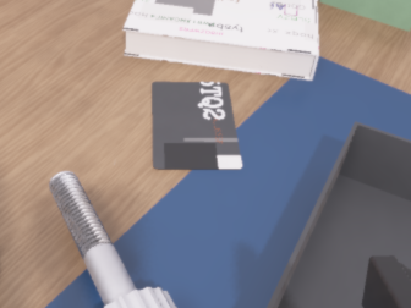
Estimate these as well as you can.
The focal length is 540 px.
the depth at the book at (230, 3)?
Roughly 16.6 in.
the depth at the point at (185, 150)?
Roughly 13.0 in.
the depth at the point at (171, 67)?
Roughly 15.6 in.
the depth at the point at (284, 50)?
Roughly 15.1 in.
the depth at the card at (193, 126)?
Roughly 13.7 in.
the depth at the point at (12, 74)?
Roughly 14.8 in.
